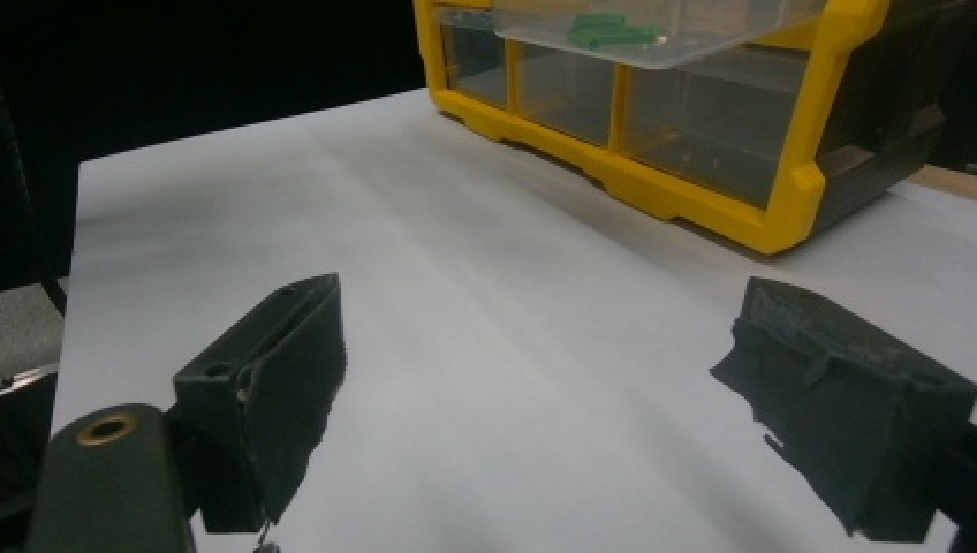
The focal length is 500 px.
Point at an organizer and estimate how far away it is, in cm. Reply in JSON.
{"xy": [747, 139], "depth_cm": 26.4}
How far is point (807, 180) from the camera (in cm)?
23.7
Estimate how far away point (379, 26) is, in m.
0.85
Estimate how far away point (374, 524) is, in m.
0.17
